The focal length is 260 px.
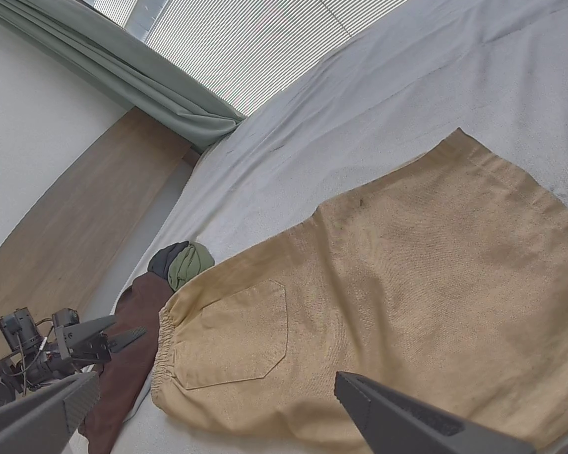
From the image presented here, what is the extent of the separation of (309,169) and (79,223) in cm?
89.4

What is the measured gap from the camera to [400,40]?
0.548m

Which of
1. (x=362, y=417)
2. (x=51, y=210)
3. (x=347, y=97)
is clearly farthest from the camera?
(x=51, y=210)

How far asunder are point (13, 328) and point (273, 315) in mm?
364

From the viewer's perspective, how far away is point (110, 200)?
36.21 inches

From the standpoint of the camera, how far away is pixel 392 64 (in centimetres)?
49.5

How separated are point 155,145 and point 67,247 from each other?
0.689 meters

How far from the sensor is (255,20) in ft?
3.083

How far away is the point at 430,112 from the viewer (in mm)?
326

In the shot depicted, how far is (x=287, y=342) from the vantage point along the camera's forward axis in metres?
0.238

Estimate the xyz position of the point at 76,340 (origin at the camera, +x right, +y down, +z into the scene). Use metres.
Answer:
(-0.256, 0.145, 0.236)

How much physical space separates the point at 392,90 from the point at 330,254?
0.349m

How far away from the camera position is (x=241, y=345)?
0.264 meters

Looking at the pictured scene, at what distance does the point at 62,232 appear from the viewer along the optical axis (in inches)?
28.72

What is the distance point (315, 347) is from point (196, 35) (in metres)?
1.301

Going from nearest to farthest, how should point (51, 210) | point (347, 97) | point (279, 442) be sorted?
point (279, 442), point (347, 97), point (51, 210)

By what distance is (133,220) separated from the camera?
97.0cm

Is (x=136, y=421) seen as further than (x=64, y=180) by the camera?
No

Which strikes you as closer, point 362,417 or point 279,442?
point 362,417

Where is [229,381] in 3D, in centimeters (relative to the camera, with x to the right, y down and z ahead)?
(-4.8, 15.5, 22.9)

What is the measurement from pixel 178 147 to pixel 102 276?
809mm

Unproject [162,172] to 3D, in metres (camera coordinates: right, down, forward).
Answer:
(-0.588, -0.282, 1.167)

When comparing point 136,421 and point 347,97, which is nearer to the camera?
point 136,421
